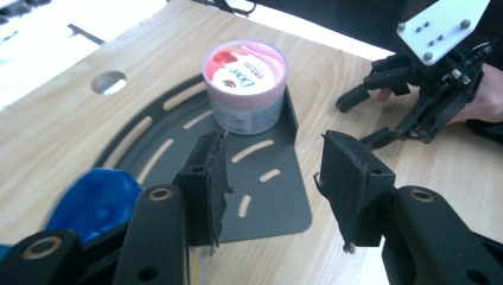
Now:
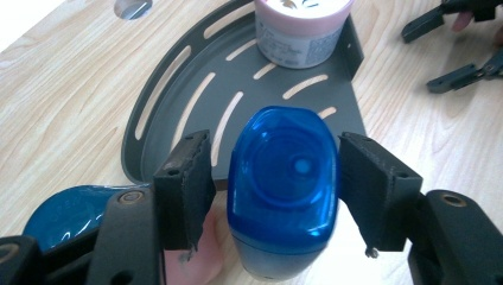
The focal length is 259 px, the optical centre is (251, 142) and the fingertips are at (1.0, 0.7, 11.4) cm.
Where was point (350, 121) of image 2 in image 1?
[292, 182]
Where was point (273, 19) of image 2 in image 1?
[218, 96]
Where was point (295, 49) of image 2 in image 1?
[240, 119]
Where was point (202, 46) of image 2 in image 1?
[162, 117]
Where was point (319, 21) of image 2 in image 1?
[256, 97]
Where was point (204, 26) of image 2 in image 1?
[163, 100]
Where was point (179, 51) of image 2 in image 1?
[139, 121]
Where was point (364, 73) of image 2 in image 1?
[306, 137]
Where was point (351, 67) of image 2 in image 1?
[293, 133]
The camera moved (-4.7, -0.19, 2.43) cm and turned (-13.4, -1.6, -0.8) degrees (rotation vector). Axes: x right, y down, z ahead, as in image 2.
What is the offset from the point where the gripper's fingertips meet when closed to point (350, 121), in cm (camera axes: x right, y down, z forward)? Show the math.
In image 1: (292, 182)
Lens distortion: small
Without the rotation = (292, 182) rotated by (13.4, 1.6, 0.8) degrees = (299, 122)
Parallax in x = 299 - 350 = -51 px
Pixels from centre = 299 - 251 = 48 px
Depth = (focal length * move right - pixels from centre * move ahead) / parallax = (259 * (-4.7) - 48 * 2.43) / (-51) = (-1217.3 - 116.64) / (-51) = -1333.94 / (-51) = 26.2 cm
Right of the camera = (x - centre x) * depth / focal length = (350 - 251) * 26.2 / 259 = 10.0 cm
Down from the camera = (y - centre y) * depth / focal length = (121 - 142) * 26.2 / 259 = -2.1 cm
Offset = (right, down, depth) - fingertips = (10.0, -2.1, 26.2) - (1.0, 0.7, 11.4) = (9.0, -2.8, 14.8) cm
Is that point where the fingertips would close? no
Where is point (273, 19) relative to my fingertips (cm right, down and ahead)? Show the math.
In image 1: (218, 96)
Lens distortion: small
Without the rotation = (218, 96) rotated by (13.4, 1.6, 0.8) degrees = (224, 29)
Parallax in x = 224 - 273 = -49 px
Pixels from centre = 224 - 251 = -27 px
Depth = (focal length * move right - pixels from centre * move ahead) / parallax = (259 * (-4.7) - (-27) * 2.43) / (-49) = (-1217.3 - (-65.61)) / (-49) = -1151.69 / (-49) = 23.5 cm
Right of the camera = (x - centre x) * depth / focal length = (273 - 251) * 23.5 / 259 = 2.0 cm
Down from the camera = (y - centre y) * depth / focal length = (19 - 142) * 23.5 / 259 = -11.2 cm
Offset = (right, down, depth) - fingertips = (2.0, -11.2, 23.5) - (1.0, 0.7, 11.4) = (1.0, -11.9, 12.1) cm
Is that point where the fingertips would close? no
